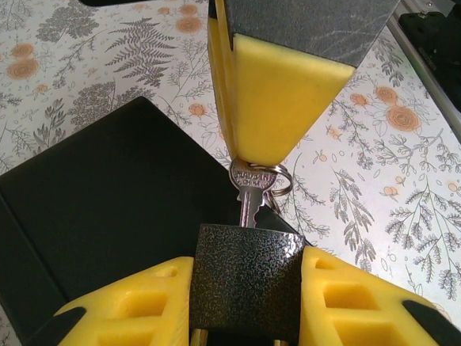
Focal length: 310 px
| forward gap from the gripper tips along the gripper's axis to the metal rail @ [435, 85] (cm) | 33.6 |
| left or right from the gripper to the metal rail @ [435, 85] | right |
